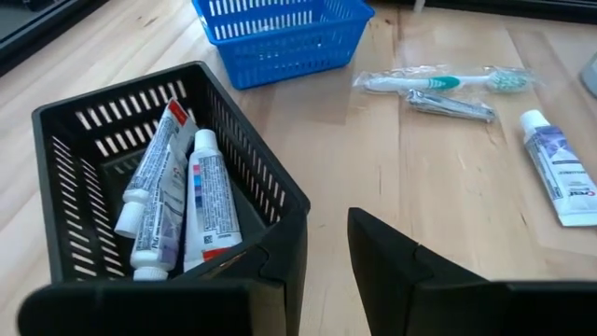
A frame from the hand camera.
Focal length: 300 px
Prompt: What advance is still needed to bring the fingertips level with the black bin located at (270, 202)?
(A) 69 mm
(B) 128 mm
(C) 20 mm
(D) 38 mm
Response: A

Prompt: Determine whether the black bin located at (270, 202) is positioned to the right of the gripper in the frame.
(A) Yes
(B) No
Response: B

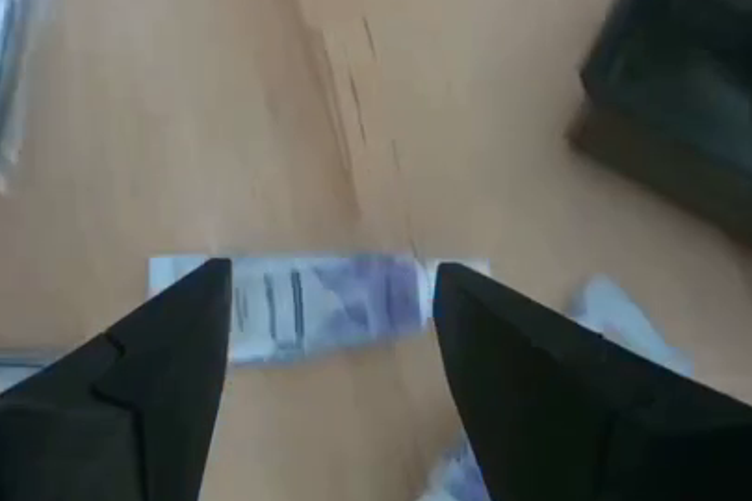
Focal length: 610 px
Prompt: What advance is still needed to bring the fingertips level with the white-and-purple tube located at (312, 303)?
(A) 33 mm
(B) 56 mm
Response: B

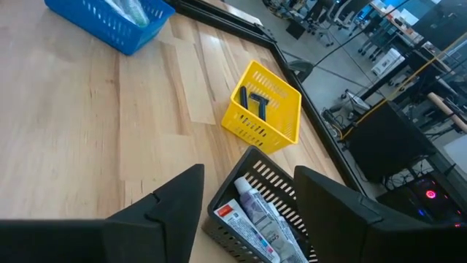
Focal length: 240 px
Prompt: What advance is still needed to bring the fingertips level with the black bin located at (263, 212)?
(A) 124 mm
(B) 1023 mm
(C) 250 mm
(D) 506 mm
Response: A

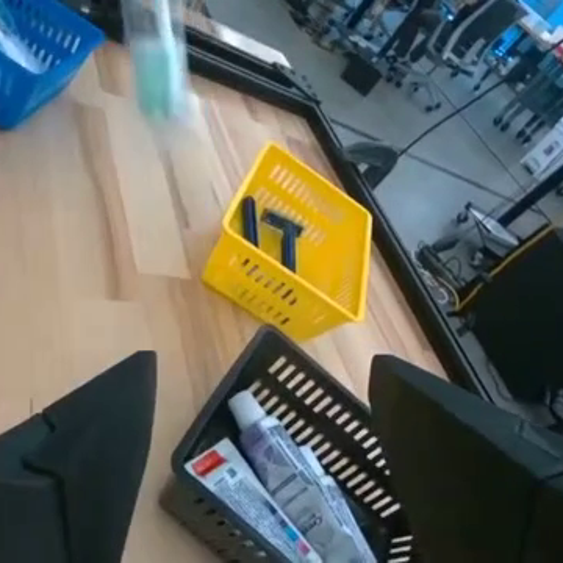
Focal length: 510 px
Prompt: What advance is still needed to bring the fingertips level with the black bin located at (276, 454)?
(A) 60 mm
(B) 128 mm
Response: B

